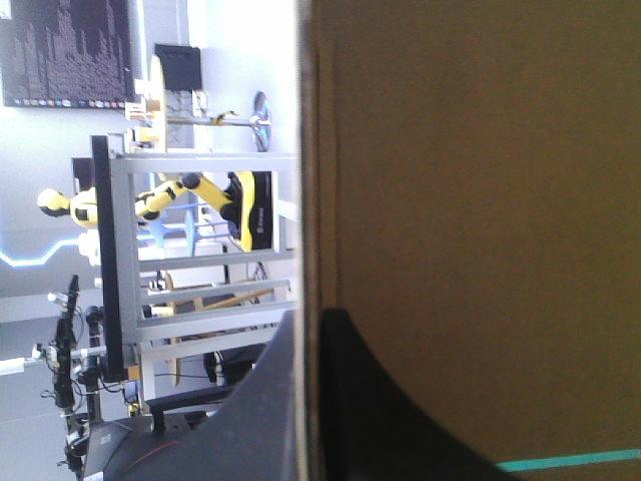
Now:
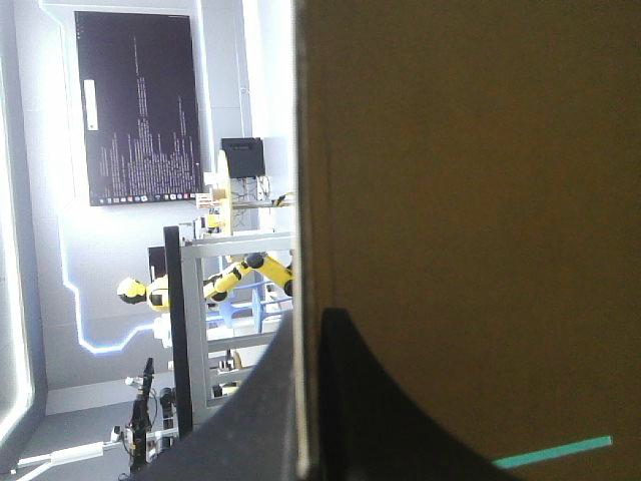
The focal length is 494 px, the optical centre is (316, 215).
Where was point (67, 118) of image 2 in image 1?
out of view
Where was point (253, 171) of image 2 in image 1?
[190, 85]
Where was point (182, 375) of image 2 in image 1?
[111, 295]
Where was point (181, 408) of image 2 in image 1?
[110, 329]
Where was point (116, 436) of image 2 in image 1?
[38, 353]
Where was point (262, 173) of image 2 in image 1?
[199, 88]
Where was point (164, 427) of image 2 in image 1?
[90, 345]
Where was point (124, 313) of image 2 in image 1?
[46, 226]
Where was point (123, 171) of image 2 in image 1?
[42, 70]
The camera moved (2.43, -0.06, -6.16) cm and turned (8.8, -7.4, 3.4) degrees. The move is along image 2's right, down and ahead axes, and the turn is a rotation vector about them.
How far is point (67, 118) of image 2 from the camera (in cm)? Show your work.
Match in image 1: out of view, so can't triangulate
Depth by eye ≈ 488.3 cm
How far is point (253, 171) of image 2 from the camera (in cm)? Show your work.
Match in image 1: (190, 85)
Lens distortion: small
With the camera's turn undone = (190, 85) rotated by (-8.8, 7.4, -3.4) degrees = (254, 171)
Disparity in x = 254 - 253 = 1 px, too small to triangulate
Depth by eye ≈ 492.1 cm
